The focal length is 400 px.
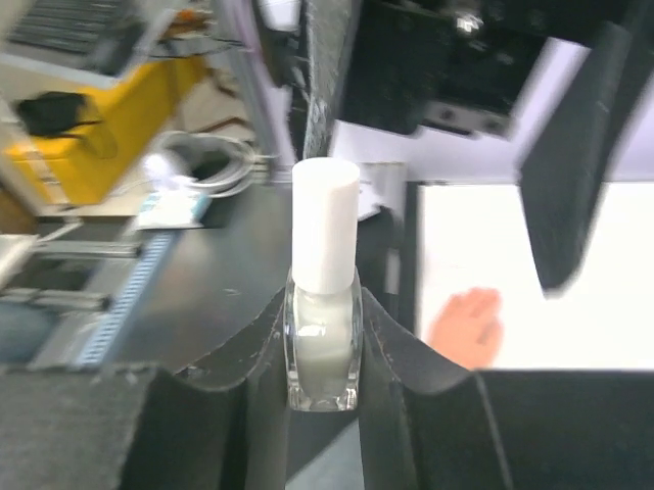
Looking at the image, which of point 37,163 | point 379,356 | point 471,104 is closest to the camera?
point 379,356

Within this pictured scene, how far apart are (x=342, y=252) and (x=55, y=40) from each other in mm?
775

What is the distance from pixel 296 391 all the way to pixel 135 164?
2.81 meters

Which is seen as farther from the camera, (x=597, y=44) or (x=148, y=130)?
(x=148, y=130)

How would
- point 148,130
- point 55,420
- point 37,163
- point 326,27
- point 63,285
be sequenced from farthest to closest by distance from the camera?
point 148,130 > point 37,163 > point 63,285 > point 326,27 > point 55,420

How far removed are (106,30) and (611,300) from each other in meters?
0.84

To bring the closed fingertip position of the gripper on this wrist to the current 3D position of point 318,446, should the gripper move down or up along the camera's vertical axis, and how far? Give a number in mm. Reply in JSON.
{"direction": "down", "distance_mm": 217}

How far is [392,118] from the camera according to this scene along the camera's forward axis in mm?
179

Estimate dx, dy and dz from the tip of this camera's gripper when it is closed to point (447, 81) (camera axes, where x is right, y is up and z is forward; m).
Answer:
(0.055, 0.093, 0.028)

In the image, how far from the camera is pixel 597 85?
127 millimetres

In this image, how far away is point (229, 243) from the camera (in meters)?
0.77

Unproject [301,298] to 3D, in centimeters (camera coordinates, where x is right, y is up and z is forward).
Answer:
(-0.7, -1.3, 10.5)

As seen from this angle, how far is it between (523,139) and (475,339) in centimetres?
45.2

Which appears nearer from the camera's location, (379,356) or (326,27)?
(379,356)

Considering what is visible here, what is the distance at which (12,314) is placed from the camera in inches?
27.94

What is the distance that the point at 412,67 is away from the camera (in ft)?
0.54

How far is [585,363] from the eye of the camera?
0.52m

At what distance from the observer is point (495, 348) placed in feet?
1.75

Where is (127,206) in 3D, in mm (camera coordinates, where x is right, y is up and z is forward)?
(-1149, 248, 2265)

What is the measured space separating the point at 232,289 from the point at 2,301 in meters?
0.45

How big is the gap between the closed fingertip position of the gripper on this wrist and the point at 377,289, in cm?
49.1

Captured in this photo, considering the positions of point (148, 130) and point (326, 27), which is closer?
point (326, 27)

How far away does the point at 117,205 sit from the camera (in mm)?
2289

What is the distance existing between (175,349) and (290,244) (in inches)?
10.54

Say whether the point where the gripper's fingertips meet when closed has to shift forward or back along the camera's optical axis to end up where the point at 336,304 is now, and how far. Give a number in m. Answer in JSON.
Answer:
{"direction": "back", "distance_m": 0.047}

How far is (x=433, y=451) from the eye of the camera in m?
0.04

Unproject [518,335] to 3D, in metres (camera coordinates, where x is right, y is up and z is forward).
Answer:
(0.268, -0.120, 0.558)
